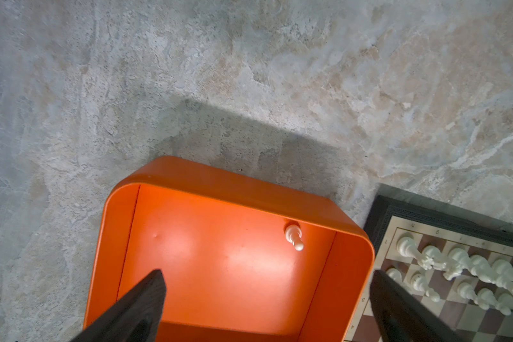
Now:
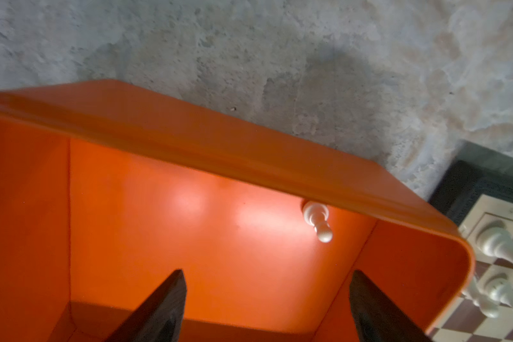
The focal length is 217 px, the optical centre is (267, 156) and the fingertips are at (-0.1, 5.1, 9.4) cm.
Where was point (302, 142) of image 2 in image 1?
[282, 188]
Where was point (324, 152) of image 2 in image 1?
[295, 193]
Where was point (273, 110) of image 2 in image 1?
[264, 169]
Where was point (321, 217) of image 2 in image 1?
[297, 235]
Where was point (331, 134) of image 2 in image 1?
[299, 182]
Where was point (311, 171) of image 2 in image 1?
[287, 204]
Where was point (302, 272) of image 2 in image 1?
[287, 280]
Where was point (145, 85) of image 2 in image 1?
[189, 158]
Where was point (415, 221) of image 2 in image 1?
[341, 227]
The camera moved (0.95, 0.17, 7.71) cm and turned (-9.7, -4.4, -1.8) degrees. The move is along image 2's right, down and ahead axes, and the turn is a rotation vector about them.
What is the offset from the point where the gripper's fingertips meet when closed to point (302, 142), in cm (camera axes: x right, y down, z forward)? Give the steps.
In image 1: (282, 188)
Lens distortion: small, but non-square pixels can throw off triangulation
Estimated depth ≈ 11.4 cm
Right of the camera = (x − centre x) × depth ÷ focal length = (302 − 267) × 11.4 ÷ 217 = 1.8 cm
Down from the camera = (y − centre y) × depth ÷ focal length = (142 − 156) × 11.4 ÷ 217 = -0.7 cm
Offset = (right, down, depth) − fingertips = (1.8, -0.7, 11.4) − (-0.1, 5.1, 9.4) = (1.9, -5.8, 2.0) cm
Between the fingers? no
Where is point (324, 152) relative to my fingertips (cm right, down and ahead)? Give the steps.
In image 1: (295, 193)
Lens distortion: small, but non-square pixels can throw off triangulation
Estimated depth ≈ 11.2 cm
Right of the camera = (x − centre x) × depth ÷ focal length = (324 − 267) × 11.2 ÷ 217 = 2.9 cm
Down from the camera = (y − centre y) × depth ÷ focal length = (152 − 156) × 11.2 ÷ 217 = -0.2 cm
Offset = (right, down, depth) − fingertips = (2.9, -0.2, 11.2) − (-0.1, 5.1, 9.4) = (3.0, -5.3, 1.8) cm
Between the fingers? no
